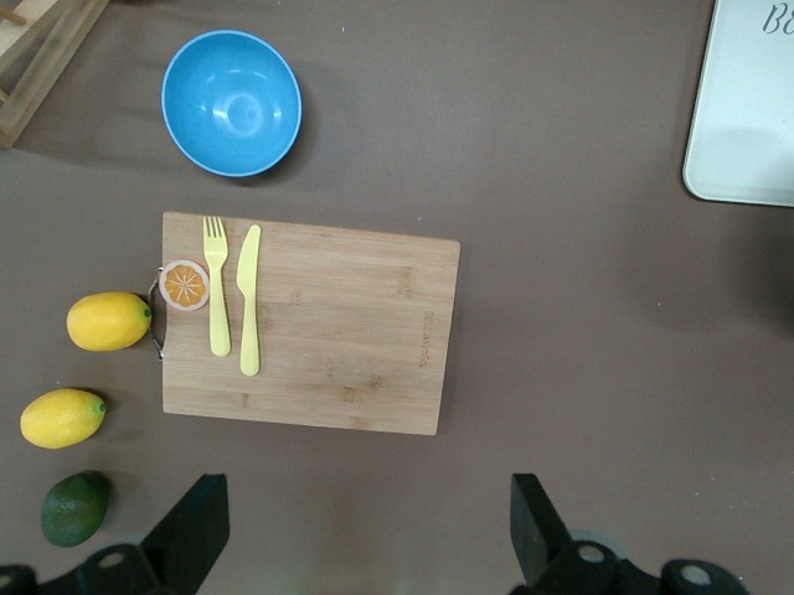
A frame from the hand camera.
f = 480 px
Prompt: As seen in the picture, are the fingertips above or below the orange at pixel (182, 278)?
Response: below

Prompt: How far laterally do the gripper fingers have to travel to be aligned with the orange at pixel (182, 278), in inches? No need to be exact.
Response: left 9 inches

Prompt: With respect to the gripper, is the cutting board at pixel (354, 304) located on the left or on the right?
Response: left

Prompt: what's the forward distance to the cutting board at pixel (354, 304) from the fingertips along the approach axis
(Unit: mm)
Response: 389 millimetres

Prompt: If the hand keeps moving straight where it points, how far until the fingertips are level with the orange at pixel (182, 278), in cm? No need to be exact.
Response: 38 centimetres

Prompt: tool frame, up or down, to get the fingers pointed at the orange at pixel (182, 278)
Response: up

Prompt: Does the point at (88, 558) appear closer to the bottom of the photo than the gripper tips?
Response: yes

